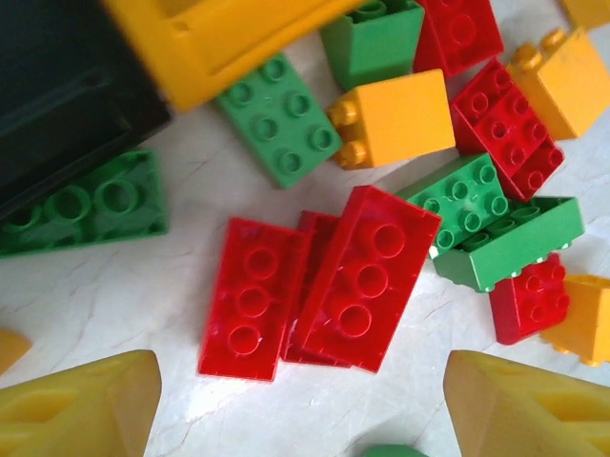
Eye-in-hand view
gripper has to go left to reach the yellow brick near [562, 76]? no
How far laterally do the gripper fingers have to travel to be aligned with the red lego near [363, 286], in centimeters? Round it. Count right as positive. +2
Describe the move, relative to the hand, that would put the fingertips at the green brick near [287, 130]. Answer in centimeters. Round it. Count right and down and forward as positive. -1, -4, +8
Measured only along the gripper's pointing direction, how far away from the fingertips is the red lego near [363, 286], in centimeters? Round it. 5
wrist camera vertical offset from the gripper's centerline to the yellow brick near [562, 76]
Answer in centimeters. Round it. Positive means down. -6
